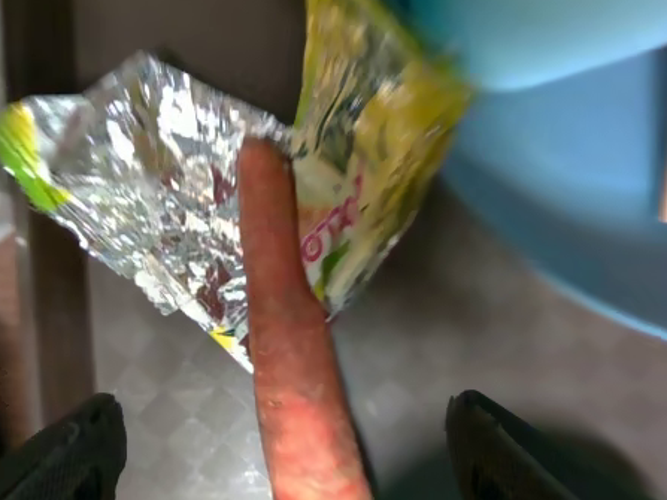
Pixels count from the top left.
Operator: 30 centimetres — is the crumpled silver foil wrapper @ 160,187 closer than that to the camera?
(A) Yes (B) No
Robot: A
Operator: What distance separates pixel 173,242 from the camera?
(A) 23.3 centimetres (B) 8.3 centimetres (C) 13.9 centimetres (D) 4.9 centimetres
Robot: C
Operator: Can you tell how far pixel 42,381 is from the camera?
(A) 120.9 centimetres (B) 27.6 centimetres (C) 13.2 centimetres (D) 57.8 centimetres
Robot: C
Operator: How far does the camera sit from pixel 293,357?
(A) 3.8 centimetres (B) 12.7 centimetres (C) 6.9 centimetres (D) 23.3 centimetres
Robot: B
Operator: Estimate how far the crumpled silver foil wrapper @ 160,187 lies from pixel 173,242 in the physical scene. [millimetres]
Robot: 17 millimetres.
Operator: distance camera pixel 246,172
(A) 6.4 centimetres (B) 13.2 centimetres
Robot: B
